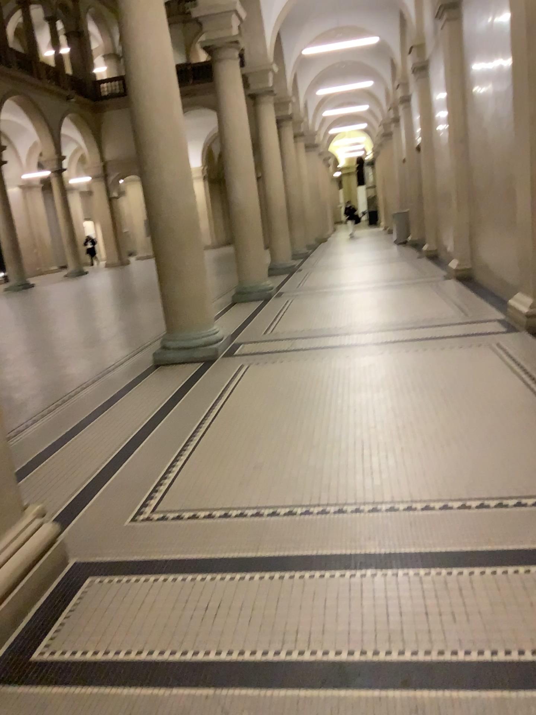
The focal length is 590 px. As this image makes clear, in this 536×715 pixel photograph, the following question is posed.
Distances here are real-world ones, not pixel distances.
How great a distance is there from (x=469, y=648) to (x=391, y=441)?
1760 millimetres

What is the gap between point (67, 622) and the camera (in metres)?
2.23

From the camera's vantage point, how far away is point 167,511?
9.90 feet

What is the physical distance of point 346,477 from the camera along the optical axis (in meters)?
3.16

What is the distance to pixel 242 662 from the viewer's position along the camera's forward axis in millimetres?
1879

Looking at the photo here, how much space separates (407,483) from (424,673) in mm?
1297

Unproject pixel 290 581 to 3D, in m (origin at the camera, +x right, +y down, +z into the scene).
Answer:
(0.09, 0.90, 2.32)

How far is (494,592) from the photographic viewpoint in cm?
210

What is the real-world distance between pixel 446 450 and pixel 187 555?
5.34 ft

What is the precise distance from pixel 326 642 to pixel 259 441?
6.37 feet

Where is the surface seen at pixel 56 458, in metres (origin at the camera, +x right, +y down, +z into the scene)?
(-1.40, 0.72, 3.94)

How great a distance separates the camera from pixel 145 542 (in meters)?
2.74

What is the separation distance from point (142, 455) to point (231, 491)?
943 millimetres

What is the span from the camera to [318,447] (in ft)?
11.9

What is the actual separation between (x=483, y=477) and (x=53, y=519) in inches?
86.7

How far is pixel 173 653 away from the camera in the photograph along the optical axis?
6.49ft

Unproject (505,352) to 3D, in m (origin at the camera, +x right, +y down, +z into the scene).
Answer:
(1.92, 0.02, 4.77)

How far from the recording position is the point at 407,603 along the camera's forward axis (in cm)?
210
